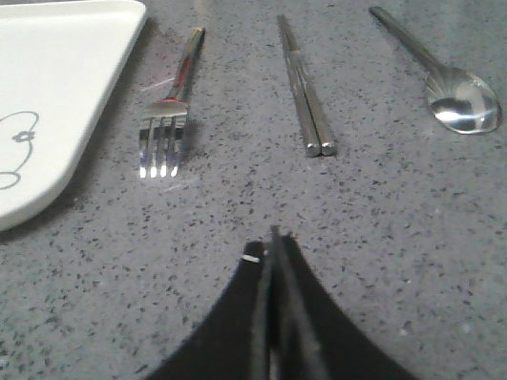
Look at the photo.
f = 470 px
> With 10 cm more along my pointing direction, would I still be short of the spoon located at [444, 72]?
Yes.
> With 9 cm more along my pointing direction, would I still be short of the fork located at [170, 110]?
Yes.
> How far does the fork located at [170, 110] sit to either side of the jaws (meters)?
left: 0.053
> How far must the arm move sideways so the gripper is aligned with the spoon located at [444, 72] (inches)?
right: 4.1
